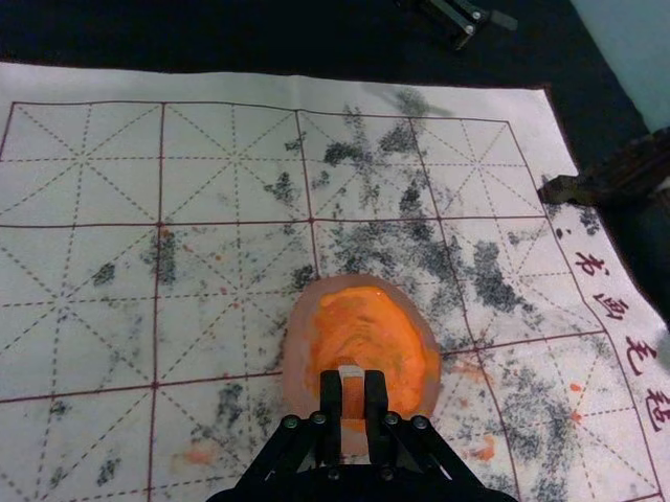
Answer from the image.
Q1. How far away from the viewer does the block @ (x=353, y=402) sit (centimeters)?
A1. Close to 15.0 centimeters.

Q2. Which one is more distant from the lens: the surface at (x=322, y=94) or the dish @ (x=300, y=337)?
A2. The farther one is the surface at (x=322, y=94).

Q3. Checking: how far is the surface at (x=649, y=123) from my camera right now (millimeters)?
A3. It's roughly 405 millimeters from the lens.

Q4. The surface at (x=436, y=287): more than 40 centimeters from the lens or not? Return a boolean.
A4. False

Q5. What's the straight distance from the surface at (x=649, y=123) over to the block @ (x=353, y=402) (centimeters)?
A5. approx 43.8 centimeters

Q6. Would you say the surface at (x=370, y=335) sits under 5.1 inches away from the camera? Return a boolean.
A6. False

